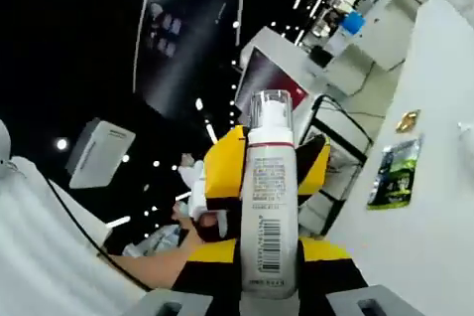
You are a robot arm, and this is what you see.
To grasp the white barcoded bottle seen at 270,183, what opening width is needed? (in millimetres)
About 28mm.

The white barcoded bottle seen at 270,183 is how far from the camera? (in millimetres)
That's 109mm.

